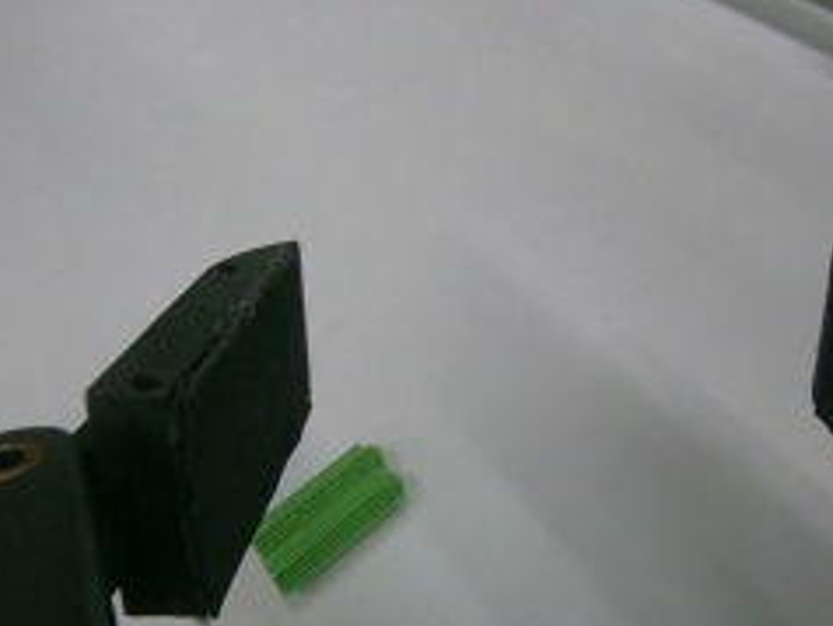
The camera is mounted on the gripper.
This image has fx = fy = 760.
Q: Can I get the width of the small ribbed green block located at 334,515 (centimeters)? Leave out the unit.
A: 1.2
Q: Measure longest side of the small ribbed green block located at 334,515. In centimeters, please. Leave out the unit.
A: 2.5
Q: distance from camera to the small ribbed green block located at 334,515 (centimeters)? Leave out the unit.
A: 12.6
